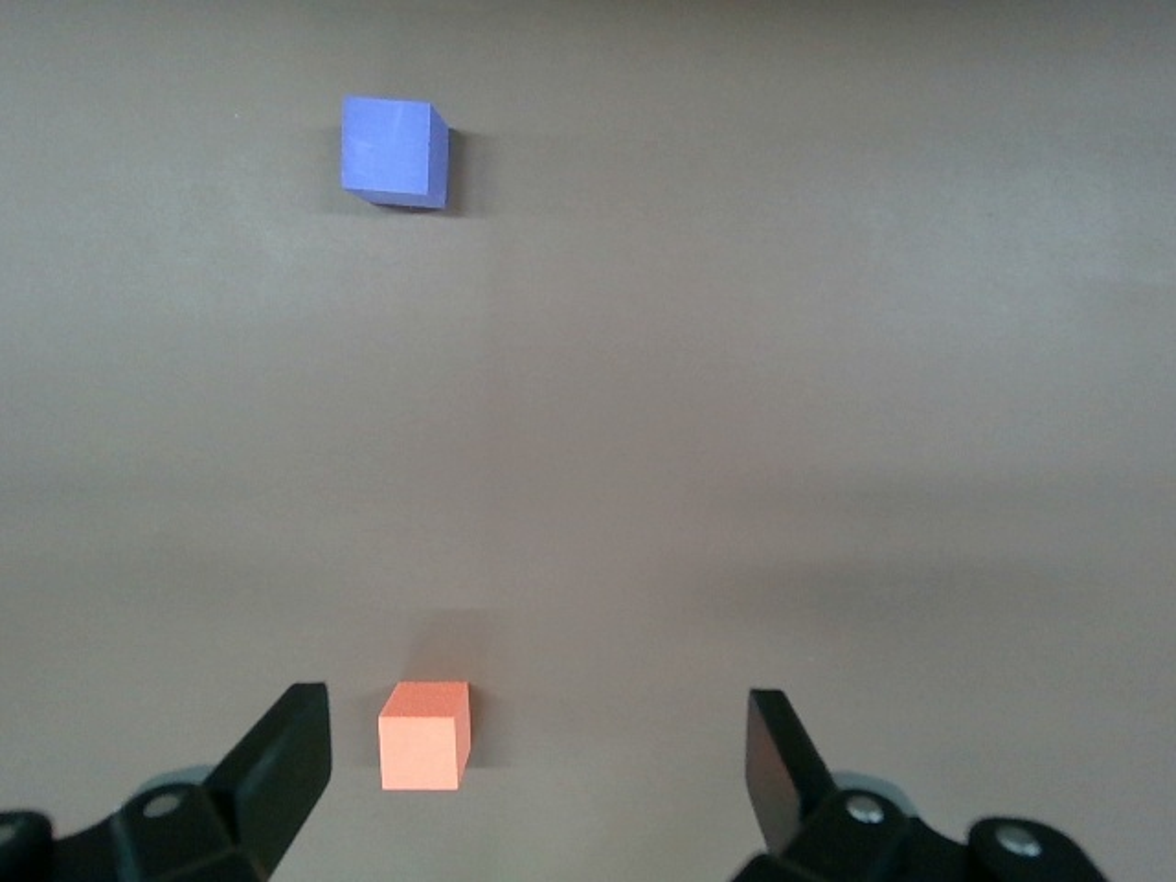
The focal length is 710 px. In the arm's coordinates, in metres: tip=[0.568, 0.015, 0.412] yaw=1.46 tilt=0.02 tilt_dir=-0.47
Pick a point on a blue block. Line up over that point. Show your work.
Blue block: at (394, 138)
Going straight down, the gripper lands at: (578, 447)
Gap right in the picture: about -0.121 m
Gap up in the picture: about 0.223 m
Picture right, in the arm's axes = (cos(yaw), sin(yaw)) = (cos(1.46), sin(1.46)) = (0.111, 0.994)
Picture up, in the arm's axes = (-sin(yaw), cos(yaw)) = (-0.994, 0.111)
Move = gap right * picture right + gap up * picture up = -0.121 * (0.111, 0.994) + 0.223 * (-0.994, 0.111) = (-0.235, -0.096) m
Goal = tip + move = (0.568, 0.015) + (-0.235, -0.096) = (0.333, -0.081) m
Length of the move = sqrt((-0.235)^2 + (-0.096)^2) = 0.254 m
Lined up already (within 0.02 m)? 0.254 >= 0.02, so no
